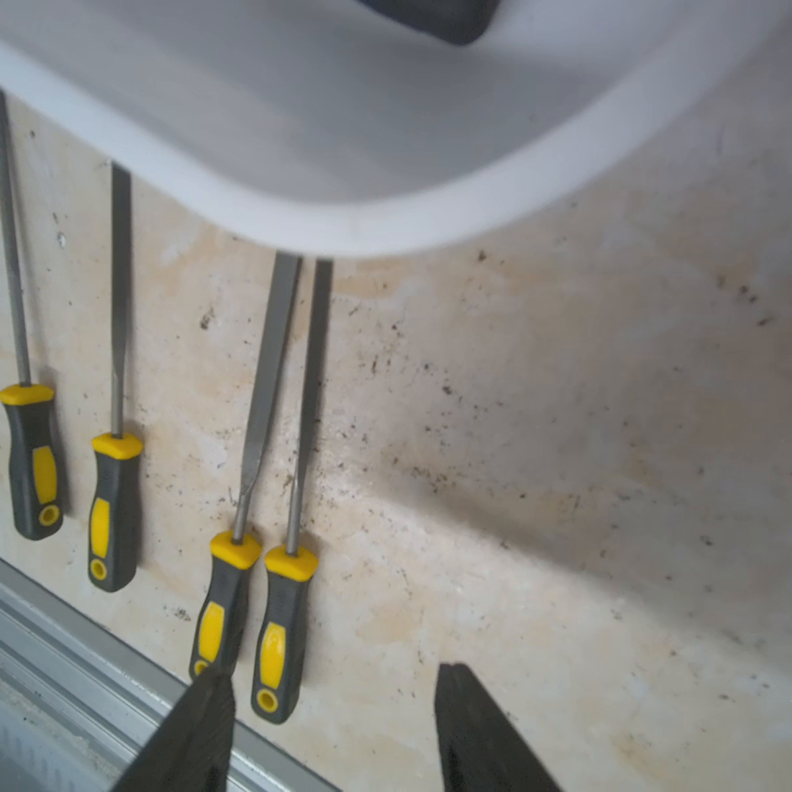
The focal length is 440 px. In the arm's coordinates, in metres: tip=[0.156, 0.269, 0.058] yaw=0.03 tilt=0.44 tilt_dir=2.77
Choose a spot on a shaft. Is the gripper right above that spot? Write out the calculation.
Shaft: at (0, 133)
Going straight down, the gripper lands at: (400, 548)
Error right in the picture ≈ -0.145 m
Error up in the picture ≈ 0.115 m
Picture right, in the arm's axes = (cos(yaw), sin(yaw)) = (cos(0.03), sin(0.03)) = (1.000, 0.030)
Picture up, in the arm's axes = (-sin(yaw), cos(yaw)) = (-0.030, 1.000)
Move = error right * picture right + error up * picture up = -0.145 * (1.000, 0.030) + 0.115 * (-0.030, 1.000) = (-0.148, 0.111) m
Target = tip + move = (0.156, 0.269) + (-0.148, 0.111) = (0.008, 0.380) m
Distance to move = sqrt((-0.148)^2 + 0.111^2) = 0.185 m
Lined up (within 0.02 m)? 0.185 >= 0.02, so no
